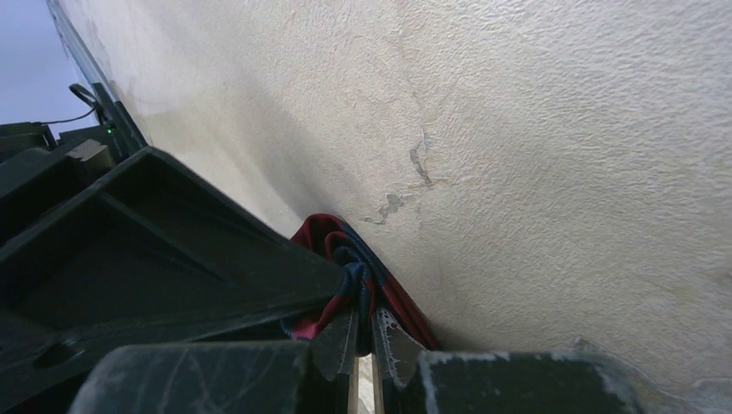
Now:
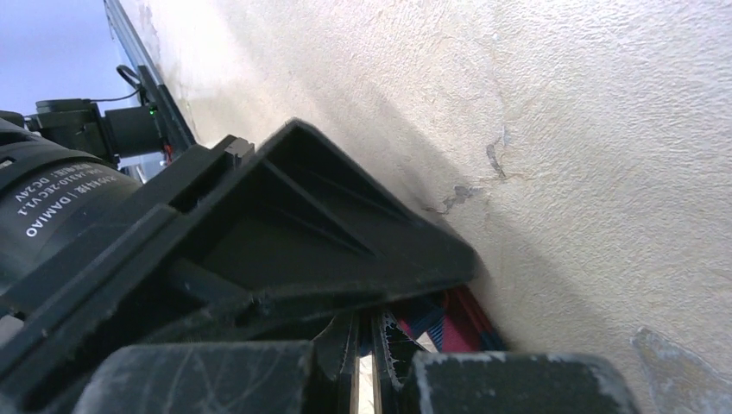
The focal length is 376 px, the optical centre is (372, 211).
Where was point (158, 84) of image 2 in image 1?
[114, 100]
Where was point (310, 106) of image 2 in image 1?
[247, 117]
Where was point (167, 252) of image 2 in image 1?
moved
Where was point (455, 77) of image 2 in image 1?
[370, 78]
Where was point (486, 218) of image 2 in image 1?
[420, 227]
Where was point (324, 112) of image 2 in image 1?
[260, 123]
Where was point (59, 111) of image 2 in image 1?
[3, 136]
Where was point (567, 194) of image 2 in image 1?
[491, 199]
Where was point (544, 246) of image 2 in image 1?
[476, 254]
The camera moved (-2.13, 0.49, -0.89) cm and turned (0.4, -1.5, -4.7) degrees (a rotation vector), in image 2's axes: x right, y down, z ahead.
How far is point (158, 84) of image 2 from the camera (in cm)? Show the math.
Same point in image 1: (114, 100)
Lens distortion: small
Corrected for the turn = (114, 100) rotated by (-0.4, 1.5, 4.7) degrees = (138, 85)
Shift in x = 138 − 158 = -20 px
Pixels from centre = 138 − 372 = -234 px
Depth = (focal length × move right − pixels from centre × move ahead) ÷ shift = (376 × (-2.13) − (-234) × (-0.89)) ÷ (-20) = (-800.88 − 208.26) ÷ (-20) = -1009.14 ÷ (-20) = 50.5 cm
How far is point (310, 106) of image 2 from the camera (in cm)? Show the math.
Same point in image 1: (247, 117)
Lens distortion: small
Corrected for the turn = (247, 117) rotated by (-0.4, 1.5, 4.7) degrees = (266, 111)
Shift in x = 266 − 310 = -44 px
Pixels from centre = 266 − 372 = -106 px
Depth = (focal length × move right − pixels from centre × move ahead) ÷ shift = (376 × (-2.13) − (-106) × (-0.89)) ÷ (-44) = (-800.88 − 94.34) ÷ (-44) = -895.22 ÷ (-44) = 20.3 cm
